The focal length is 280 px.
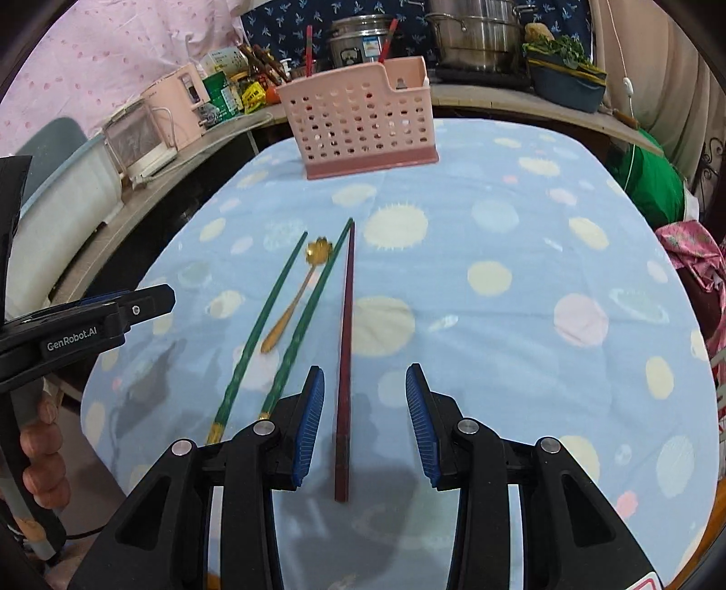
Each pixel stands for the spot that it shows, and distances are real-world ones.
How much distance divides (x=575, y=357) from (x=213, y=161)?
79.6 cm

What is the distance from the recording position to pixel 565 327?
0.522 feet

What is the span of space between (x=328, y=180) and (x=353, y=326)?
0.238m

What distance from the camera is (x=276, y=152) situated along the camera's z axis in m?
0.498

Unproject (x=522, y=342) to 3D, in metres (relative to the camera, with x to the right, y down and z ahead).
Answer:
(0.103, 0.025, 0.163)

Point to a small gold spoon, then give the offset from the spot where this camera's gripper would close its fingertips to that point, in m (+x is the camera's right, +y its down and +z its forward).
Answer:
[295, 299], offset (-0.058, -0.041, 0.099)

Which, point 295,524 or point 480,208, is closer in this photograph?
point 295,524

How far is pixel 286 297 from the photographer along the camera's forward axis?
23.2 cm

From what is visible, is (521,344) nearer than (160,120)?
Yes

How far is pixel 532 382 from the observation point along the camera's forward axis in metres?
0.146

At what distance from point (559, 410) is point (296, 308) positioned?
8.00 inches

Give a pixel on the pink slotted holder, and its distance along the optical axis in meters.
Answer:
(363,120), 0.290 meters

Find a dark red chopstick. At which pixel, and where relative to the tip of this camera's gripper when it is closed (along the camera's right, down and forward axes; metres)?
(346,317), offset (-0.014, -0.027, 0.077)

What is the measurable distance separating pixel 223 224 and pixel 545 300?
1.260 ft

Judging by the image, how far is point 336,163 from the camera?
344 mm

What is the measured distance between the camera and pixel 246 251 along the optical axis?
0.289 meters

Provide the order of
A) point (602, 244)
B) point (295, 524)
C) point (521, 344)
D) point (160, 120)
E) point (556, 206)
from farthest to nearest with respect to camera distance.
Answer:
point (160, 120) → point (556, 206) → point (602, 244) → point (521, 344) → point (295, 524)

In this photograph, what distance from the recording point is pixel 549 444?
0.207 ft

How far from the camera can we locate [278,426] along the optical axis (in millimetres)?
81

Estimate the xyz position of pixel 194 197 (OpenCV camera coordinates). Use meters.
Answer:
(-0.442, -0.278, 0.594)
